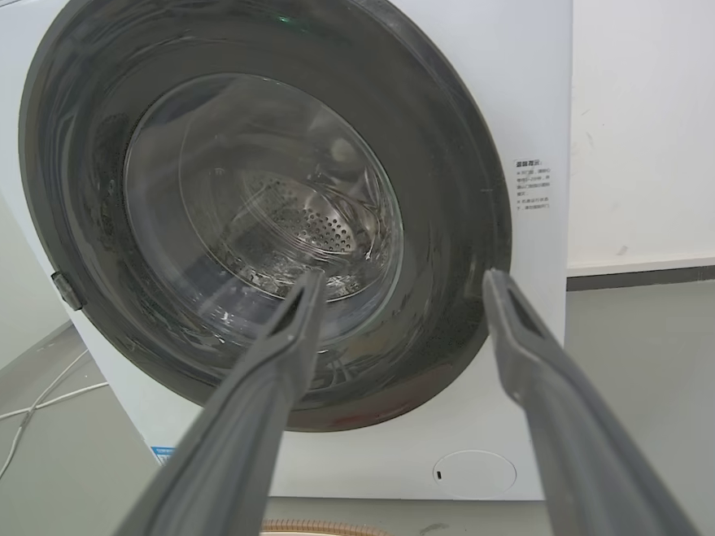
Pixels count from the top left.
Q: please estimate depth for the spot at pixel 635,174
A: roughly 85.3 centimetres
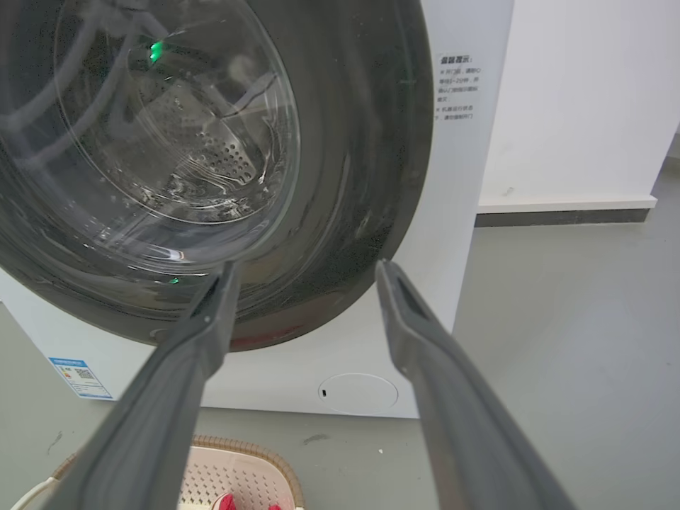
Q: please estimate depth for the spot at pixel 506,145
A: roughly 90.0 centimetres
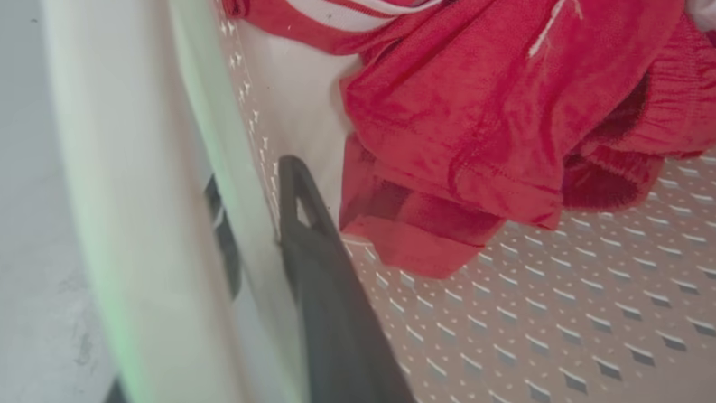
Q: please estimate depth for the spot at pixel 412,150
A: roughly 20.9 centimetres
